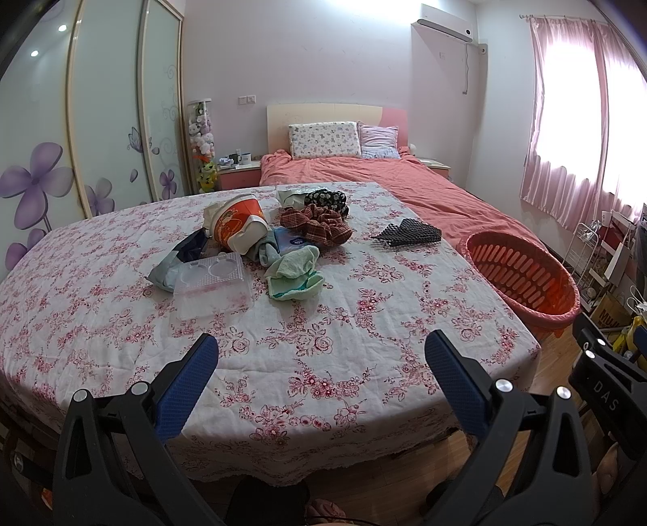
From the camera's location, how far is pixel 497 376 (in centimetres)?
17.9

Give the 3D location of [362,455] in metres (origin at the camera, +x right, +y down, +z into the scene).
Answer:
(0.037, 0.181, 0.183)

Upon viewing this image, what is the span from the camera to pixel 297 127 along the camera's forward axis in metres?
2.094

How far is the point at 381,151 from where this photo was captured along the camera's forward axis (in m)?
2.252

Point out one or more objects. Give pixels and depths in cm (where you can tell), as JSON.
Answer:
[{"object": "grey-blue bag", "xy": [178, 263], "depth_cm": 28.1}, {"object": "black dotted cloth", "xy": [408, 234], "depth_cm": 38.4}, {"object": "green cloth", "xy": [295, 272], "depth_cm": 27.9}, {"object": "clear plastic tray", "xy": [212, 283]}, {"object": "plaid scrunchie", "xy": [317, 222], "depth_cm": 33.7}, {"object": "orange paper bucket", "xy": [238, 227], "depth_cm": 31.3}]

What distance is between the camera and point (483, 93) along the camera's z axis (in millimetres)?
2158

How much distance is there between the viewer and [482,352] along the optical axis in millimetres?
202

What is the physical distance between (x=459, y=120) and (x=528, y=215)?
1.461 meters

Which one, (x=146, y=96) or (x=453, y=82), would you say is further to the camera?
(x=453, y=82)

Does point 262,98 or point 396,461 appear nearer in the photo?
point 396,461

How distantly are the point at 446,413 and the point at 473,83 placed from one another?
366.8cm

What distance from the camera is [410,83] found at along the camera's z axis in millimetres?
2151

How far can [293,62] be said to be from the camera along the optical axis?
6.181 ft

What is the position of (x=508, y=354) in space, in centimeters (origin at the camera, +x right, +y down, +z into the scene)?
(19.4, 9.5, 19.4)

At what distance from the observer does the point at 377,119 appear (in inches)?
89.55

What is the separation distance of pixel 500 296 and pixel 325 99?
8.411 feet

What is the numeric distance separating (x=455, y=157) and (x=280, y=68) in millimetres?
2387

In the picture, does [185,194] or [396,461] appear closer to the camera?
[396,461]
